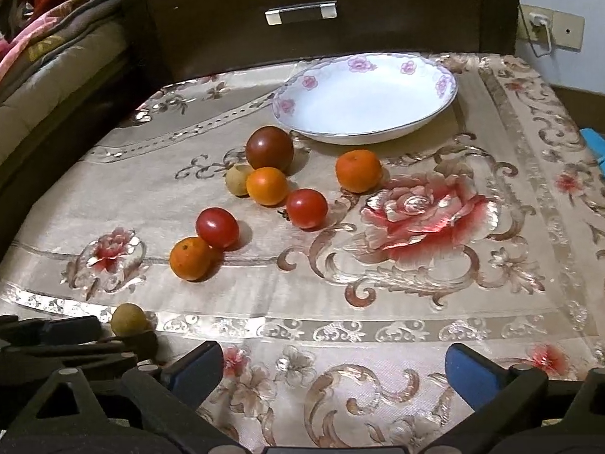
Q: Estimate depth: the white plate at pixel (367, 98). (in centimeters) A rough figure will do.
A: Approximately 36 cm.
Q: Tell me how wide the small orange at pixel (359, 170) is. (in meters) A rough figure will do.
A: Something like 0.03 m.
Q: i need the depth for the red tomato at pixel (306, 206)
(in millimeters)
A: About 250 mm from the camera.
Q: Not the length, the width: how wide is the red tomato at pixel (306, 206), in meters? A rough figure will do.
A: That'd be about 0.03 m.
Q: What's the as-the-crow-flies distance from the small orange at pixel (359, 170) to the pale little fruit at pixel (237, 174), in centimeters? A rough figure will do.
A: It's about 10 cm.
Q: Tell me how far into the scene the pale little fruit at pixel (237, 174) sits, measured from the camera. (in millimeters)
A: Depth: 287 mm.
